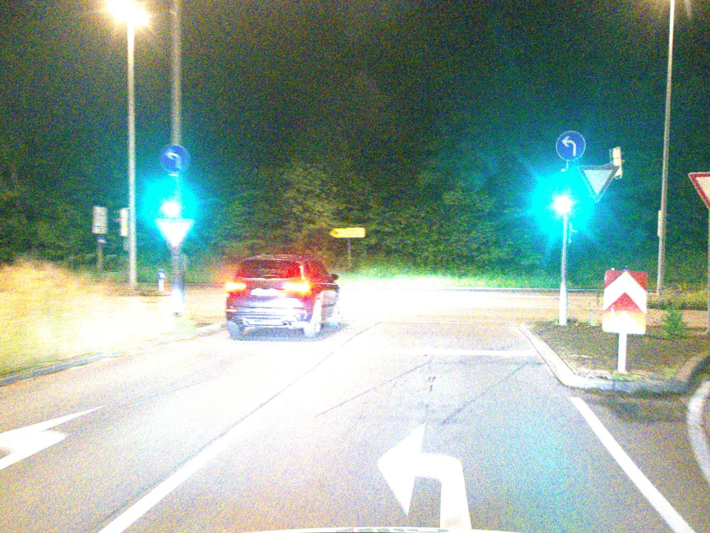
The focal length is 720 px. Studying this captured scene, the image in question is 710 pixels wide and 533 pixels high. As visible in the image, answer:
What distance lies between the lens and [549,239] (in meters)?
39.5

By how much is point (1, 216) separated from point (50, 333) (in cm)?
4274

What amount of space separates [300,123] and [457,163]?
11788 mm

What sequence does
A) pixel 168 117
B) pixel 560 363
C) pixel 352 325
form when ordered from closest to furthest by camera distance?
pixel 560 363 → pixel 352 325 → pixel 168 117

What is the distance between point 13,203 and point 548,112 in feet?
111

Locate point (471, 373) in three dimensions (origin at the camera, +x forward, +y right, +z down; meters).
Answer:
(9.79, 1.59, 1.39)

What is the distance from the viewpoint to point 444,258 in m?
42.8

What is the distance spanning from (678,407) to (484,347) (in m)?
4.77

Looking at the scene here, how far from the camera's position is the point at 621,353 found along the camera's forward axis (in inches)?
433

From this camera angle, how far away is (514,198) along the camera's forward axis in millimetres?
38999

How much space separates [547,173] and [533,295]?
1040cm

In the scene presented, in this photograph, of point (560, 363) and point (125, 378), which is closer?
point (125, 378)

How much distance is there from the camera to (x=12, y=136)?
43176 mm

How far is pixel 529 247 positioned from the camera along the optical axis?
39.0m

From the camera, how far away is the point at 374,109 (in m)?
44.1

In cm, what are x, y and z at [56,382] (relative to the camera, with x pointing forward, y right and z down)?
(860, -358, 132)

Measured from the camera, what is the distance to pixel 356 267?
138 feet

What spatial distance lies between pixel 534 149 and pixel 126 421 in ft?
114

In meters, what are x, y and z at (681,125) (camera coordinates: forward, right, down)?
(39.00, 17.79, -7.31)

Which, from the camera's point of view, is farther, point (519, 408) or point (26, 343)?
point (26, 343)

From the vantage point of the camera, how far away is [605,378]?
8.79m

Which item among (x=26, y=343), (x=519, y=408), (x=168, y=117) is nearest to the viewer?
(x=519, y=408)

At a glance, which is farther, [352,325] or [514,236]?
[514,236]
